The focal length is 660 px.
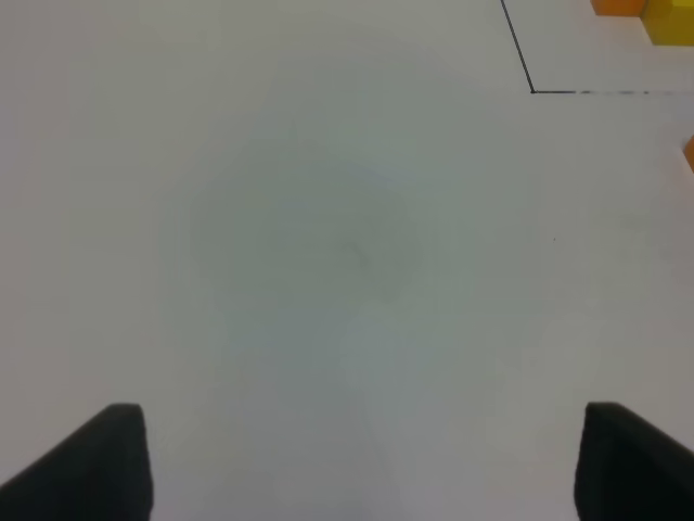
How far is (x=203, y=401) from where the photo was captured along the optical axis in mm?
305

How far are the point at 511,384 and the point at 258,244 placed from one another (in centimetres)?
15.1

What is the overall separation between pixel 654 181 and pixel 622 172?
0.019m

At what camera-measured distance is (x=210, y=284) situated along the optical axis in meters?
0.343

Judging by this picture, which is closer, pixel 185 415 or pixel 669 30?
pixel 185 415

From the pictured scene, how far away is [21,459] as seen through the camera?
28.3 centimetres

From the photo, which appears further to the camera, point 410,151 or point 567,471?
point 410,151

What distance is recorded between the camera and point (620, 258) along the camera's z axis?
375 millimetres

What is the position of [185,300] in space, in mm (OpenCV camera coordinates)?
(-81, 22, 336)

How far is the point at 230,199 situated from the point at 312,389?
0.418 ft

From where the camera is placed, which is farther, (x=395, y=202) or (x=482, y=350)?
(x=395, y=202)

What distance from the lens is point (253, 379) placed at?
1.026 ft

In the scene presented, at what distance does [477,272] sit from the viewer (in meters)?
0.360

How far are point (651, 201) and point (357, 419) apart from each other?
0.762 feet

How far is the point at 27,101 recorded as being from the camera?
16.38 inches

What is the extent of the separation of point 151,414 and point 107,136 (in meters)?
0.186

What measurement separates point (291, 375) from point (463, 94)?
241 millimetres

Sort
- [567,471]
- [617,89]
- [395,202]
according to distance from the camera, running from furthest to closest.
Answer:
[617,89] > [395,202] > [567,471]

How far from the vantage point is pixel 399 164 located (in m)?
0.407

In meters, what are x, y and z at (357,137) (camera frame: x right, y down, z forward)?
(0.007, -0.076, 0.419)

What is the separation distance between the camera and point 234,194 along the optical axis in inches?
15.02

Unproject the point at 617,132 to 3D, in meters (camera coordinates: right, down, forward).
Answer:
(0.180, -0.082, 0.440)

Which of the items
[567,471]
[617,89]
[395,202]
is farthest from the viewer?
[617,89]
